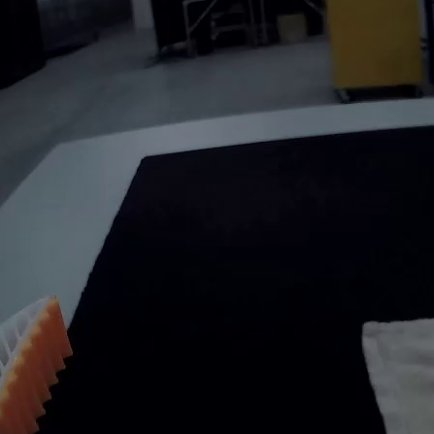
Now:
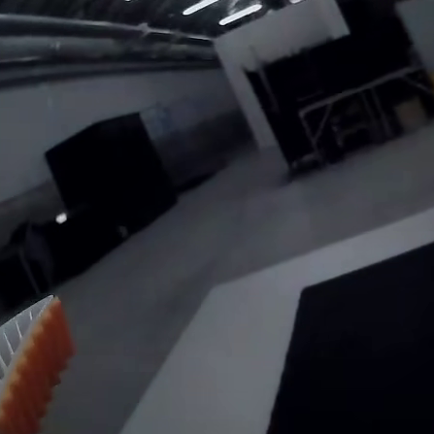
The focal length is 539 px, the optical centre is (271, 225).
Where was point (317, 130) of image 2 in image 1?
[195, 21]
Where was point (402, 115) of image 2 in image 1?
[283, 26]
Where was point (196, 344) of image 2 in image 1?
[30, 195]
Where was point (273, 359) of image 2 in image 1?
[99, 220]
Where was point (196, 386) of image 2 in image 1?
[21, 236]
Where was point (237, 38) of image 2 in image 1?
out of view
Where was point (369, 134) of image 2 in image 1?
[245, 36]
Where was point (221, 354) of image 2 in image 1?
[51, 208]
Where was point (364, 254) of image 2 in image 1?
[211, 136]
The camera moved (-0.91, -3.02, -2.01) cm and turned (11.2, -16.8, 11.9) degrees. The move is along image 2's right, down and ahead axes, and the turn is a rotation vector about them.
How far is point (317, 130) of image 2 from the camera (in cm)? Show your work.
In image 1: (195, 21)
Lens distortion: too large to triangulate
Estimated depth: about 713.5 cm
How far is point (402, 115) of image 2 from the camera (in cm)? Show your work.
In image 1: (283, 26)
Lens distortion: too large to triangulate
Estimated depth: about 666.5 cm
